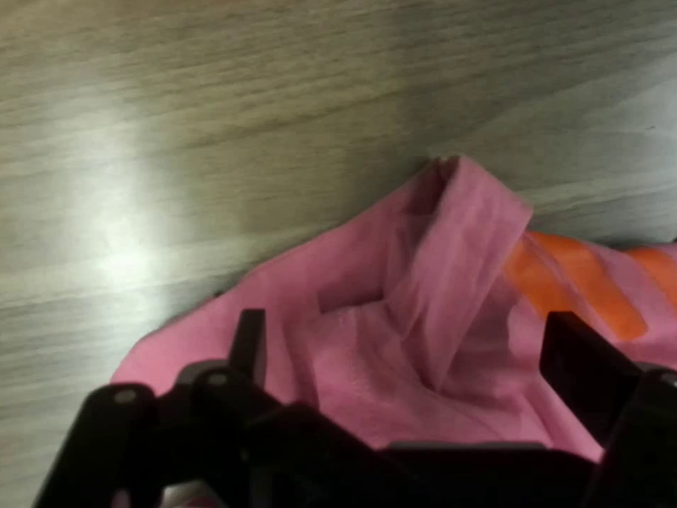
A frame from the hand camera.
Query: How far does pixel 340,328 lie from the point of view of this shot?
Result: I'd estimate 0.167 meters.
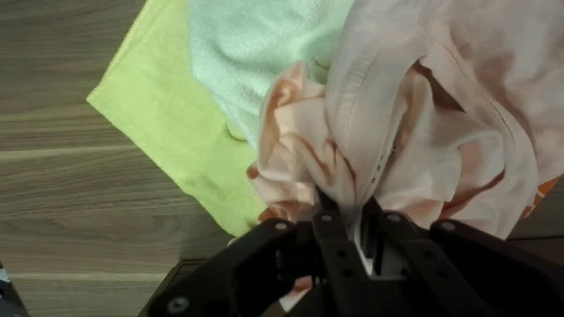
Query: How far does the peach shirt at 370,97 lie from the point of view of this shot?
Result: I'd estimate 0.148 meters.
